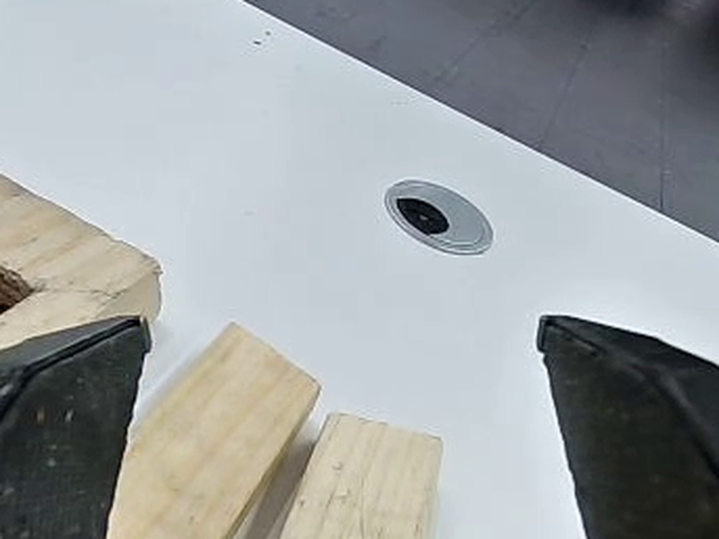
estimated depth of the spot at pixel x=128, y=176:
27 cm.
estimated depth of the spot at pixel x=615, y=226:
38 cm.
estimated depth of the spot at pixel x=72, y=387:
7 cm.
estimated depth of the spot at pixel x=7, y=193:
20 cm.
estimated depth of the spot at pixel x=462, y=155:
38 cm.
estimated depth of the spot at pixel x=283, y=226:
28 cm.
